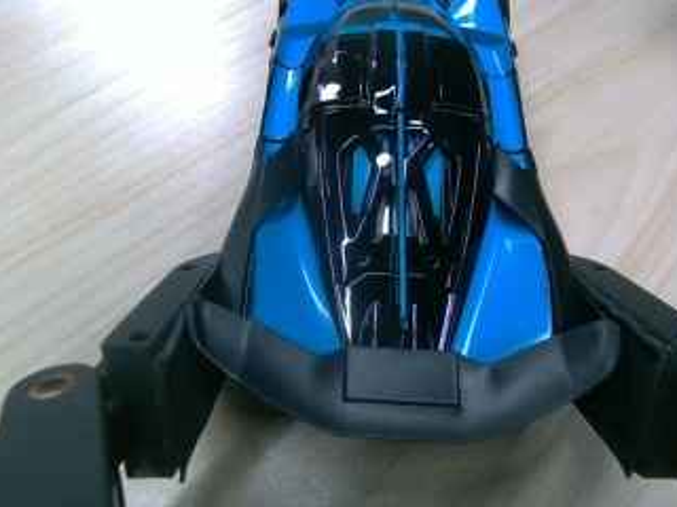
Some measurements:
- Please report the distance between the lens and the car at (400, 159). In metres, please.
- approx. 0.082 metres
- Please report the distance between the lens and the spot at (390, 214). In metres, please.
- approx. 0.078 metres
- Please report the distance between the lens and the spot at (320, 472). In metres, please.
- approx. 0.092 metres
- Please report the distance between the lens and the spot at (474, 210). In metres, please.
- approx. 0.080 metres
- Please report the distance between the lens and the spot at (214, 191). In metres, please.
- approx. 0.128 metres
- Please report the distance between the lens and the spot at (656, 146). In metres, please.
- approx. 0.136 metres
